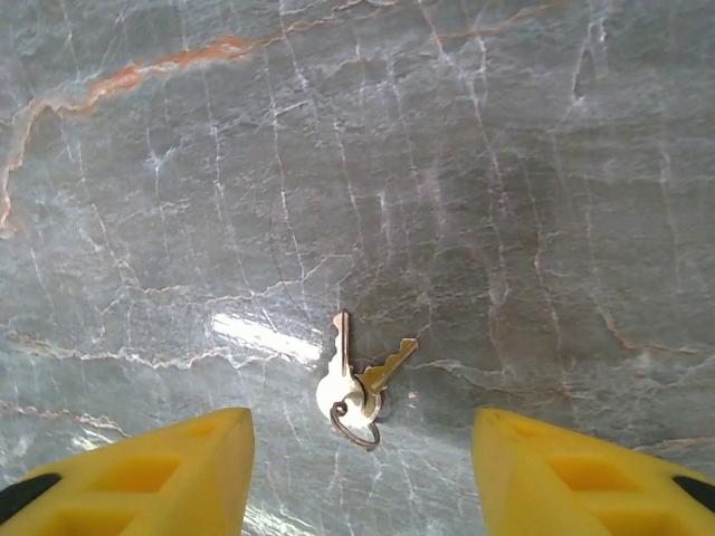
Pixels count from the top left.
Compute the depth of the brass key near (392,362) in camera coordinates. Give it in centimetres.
about 11.5 centimetres
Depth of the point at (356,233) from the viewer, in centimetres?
about 11.2 centimetres
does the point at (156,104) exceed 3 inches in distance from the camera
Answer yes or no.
yes
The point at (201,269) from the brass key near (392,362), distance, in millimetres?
about 61 millimetres
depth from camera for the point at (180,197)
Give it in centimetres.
about 12.4 centimetres
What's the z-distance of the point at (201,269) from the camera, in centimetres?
about 12.6 centimetres
